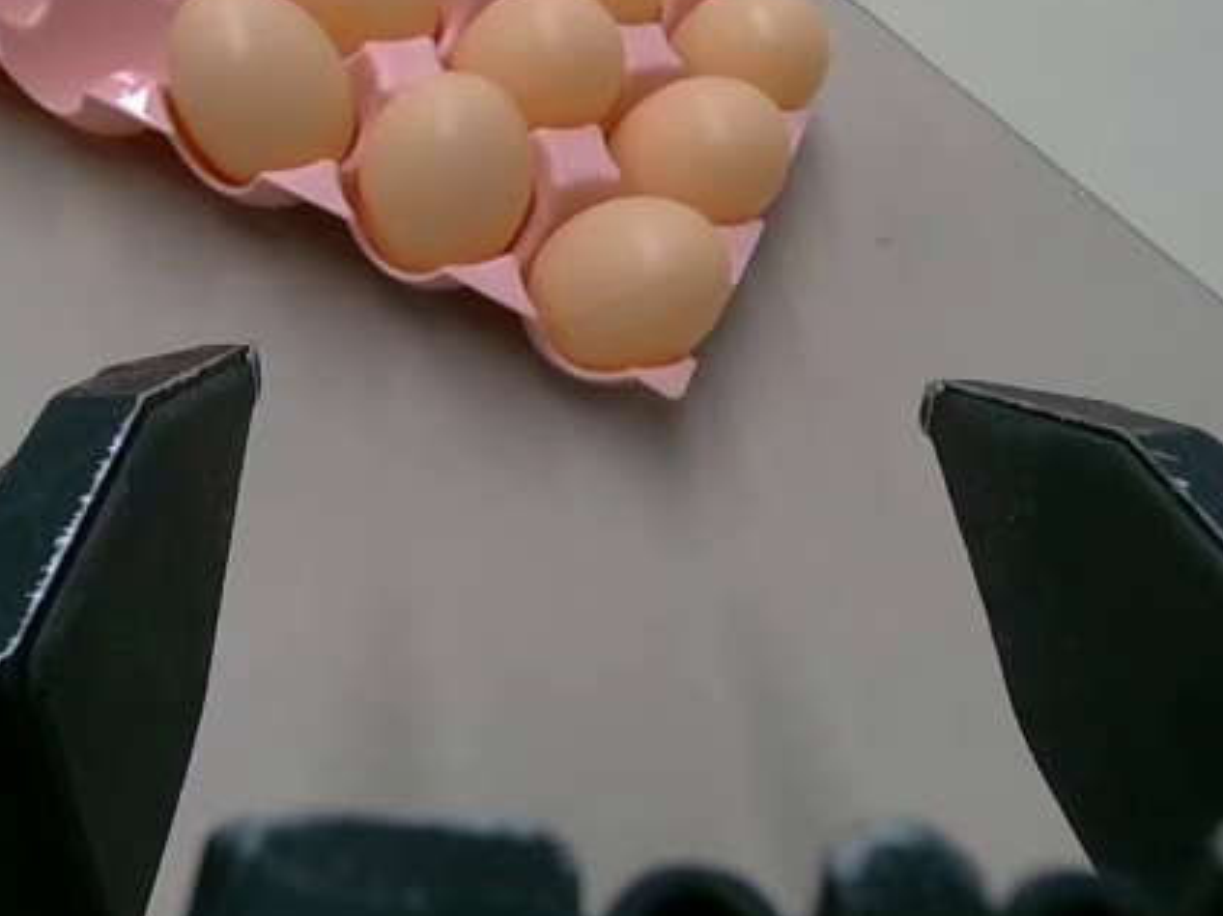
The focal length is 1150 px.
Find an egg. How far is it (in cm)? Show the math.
Location: (273, 85)
Opposite edges: (173, 98), (336, 57)
Apparent size = sqrt((336 - 173)^2 + (98 - 57)^2) = 168 px
Physical size: about 3.7 cm
Distance from the camera = focal length * physical size / apparent size = 1150 * 3.7 / 168 = 25.3 cm
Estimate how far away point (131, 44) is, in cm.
27.7
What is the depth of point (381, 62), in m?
0.27
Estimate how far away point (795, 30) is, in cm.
30.4
